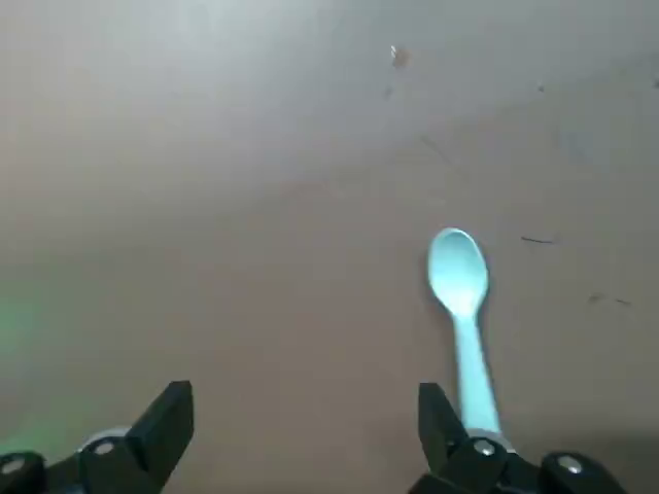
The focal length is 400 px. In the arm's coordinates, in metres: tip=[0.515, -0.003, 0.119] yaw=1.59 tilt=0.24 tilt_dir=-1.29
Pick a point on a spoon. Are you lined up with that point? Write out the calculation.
Spoon: at (456, 261)
Spot straight below the gripper: (358, 300)
Gap right in the image ≈ 0.062 m
Gap up in the image ≈ 0.029 m
Image right, in the arm's axes = (cos(yaw), sin(yaw)) = (cos(1.59), sin(1.59)) = (-0.019, 1.000)
Image up, in the arm's axes = (-sin(yaw), cos(yaw)) = (-1.000, -0.019)
Move = gap right × image right + gap up × image up = 0.062 × (-0.019, 1.000) + 0.029 × (-1.000, -0.019) = (-0.030, 0.061) m
New position = tip + move = (0.515, -0.003) + (-0.030, 0.061) = (0.485, 0.058) m
Length of the move = √((-0.030)² + 0.061²) = 0.068 m
Lined up (within 0.02 m)? 0.068 ≥ 0.02, so no
